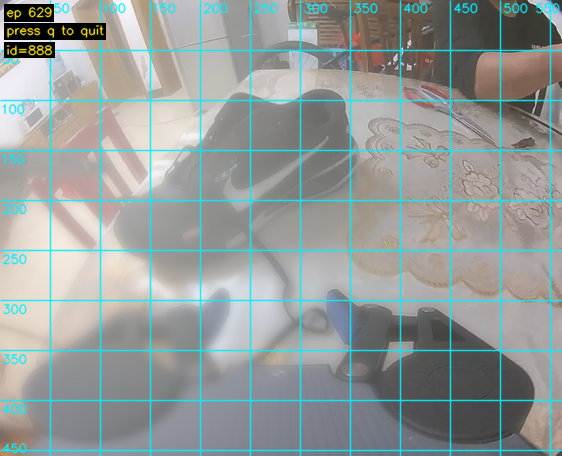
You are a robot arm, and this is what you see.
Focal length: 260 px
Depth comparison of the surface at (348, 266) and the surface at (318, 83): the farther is the surface at (318, 83).
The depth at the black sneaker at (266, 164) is 227 mm.
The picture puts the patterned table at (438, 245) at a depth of 230 mm.
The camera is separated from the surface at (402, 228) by 252 mm.
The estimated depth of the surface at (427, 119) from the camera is 374 mm.
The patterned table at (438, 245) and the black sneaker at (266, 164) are 187 mm apart.
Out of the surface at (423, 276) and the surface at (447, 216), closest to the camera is the surface at (423, 276).
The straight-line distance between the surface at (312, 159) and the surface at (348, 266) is 106 mm.
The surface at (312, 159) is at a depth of 241 mm.
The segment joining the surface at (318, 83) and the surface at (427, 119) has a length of 251 mm.
